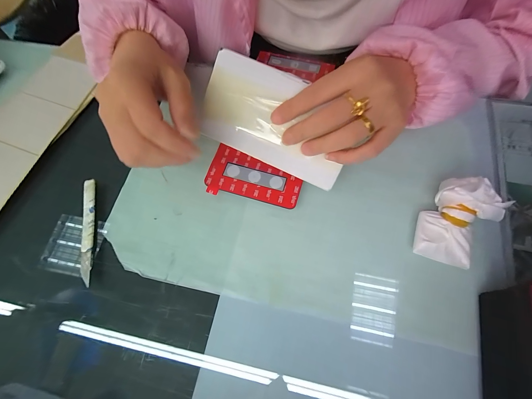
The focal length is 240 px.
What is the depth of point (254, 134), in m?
0.224
